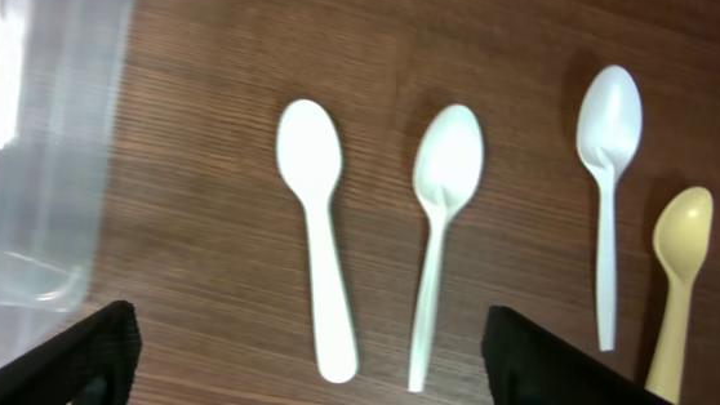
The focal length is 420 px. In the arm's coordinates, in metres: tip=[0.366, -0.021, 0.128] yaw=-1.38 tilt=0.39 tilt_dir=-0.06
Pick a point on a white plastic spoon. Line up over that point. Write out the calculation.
White plastic spoon: pixel (610, 123)
Where the gripper would land: (285, 221)
Offset right in the image ≈ 0.181 m
Offset up in the image ≈ 0.057 m
Image right, in the arm's axes = (cos(yaw), sin(yaw)) = (cos(-1.38), sin(-1.38)) = (0.190, -0.982)
Image up, in the arm's axes = (-sin(yaw), cos(yaw)) = (0.982, 0.190)
Move = offset right × image right + offset up × image up = 0.181 × (0.190, -0.982) + 0.057 × (0.982, 0.190) = (0.090, -0.167) m
Goal = tip + move = (0.366, -0.021) + (0.090, -0.167) = (0.456, -0.188) m
Distance to move = √(0.090² + (-0.167)²) = 0.190 m
Lined up before the move (within 0.02 m)? 0.190 ≥ 0.02, so no
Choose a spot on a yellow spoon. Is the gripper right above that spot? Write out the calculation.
Yellow spoon: pixel (684, 223)
Where the gripper would land: (285, 221)
Offset right in the image ≈ 0.230 m
Offset up in the image ≈ -0.001 m
Image right, in the arm's axes = (cos(yaw), sin(yaw)) = (cos(-1.38), sin(-1.38)) = (0.190, -0.982)
Image up, in the arm's axes = (-sin(yaw), cos(yaw)) = (0.982, 0.190)
Move = offset right × image right + offset up × image up = 0.230 × (0.190, -0.982) + (-0.001) × (0.982, 0.190) = (0.043, -0.226) m
Goal = tip + move = (0.366, -0.021) + (0.043, -0.226) = (0.409, -0.247) m
Distance to move = √(0.043² + (-0.226)²) = 0.230 m
Lined up (within 0.02 m)? 0.230 ≥ 0.02, so no
